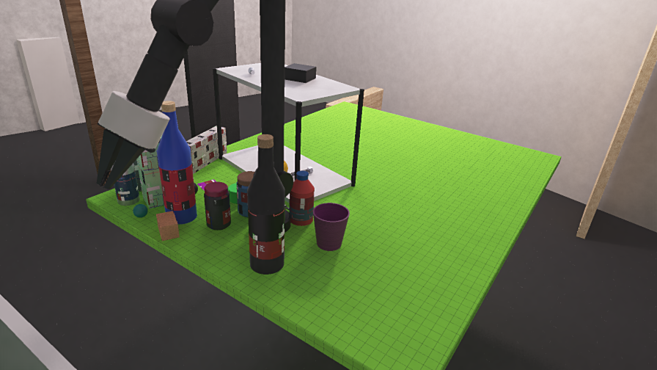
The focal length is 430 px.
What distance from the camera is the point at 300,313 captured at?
0.824m

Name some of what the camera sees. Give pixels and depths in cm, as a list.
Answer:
- bottle (266, 213): 84.7 cm
- jar (217, 205): 101.7 cm
- box (167, 225): 99.2 cm

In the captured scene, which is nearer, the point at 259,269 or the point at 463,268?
the point at 259,269

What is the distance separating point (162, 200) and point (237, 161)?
1.026ft

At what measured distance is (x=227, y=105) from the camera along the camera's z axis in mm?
2385

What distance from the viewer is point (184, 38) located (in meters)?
0.648

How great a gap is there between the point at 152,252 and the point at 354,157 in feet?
4.428

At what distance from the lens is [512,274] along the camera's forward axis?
2.125m

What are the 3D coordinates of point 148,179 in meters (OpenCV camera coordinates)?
(-0.460, -0.014, 1.090)

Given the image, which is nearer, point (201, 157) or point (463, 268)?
point (463, 268)

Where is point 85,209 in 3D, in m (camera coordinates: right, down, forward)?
(-1.386, 0.140, 2.430)

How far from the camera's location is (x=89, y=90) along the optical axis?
2.425 meters

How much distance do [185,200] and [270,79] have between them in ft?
1.248

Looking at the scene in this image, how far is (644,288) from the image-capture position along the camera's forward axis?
81.91 inches

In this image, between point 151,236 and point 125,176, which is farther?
point 125,176

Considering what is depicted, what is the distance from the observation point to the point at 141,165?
108.1 centimetres

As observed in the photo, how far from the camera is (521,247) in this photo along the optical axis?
2334 millimetres

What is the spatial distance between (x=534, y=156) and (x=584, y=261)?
101.1 cm
